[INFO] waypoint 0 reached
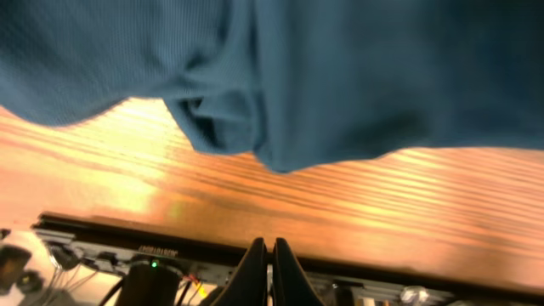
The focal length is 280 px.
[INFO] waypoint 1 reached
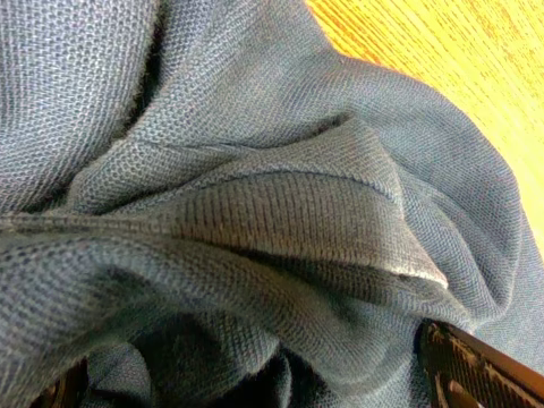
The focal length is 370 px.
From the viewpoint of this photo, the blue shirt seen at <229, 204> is 78 mm away.
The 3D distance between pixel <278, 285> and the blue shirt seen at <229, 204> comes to 20 mm.
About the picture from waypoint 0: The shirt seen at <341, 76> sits 130 mm from the camera.
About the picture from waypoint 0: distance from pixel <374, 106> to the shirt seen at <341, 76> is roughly 32 mm
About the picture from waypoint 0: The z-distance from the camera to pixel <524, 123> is 165 mm.
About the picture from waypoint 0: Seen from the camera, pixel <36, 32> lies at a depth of 111 mm.
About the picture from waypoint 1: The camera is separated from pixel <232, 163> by 85 mm.
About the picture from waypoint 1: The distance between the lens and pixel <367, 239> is 86 mm.
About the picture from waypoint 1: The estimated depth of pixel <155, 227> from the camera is 71 mm.
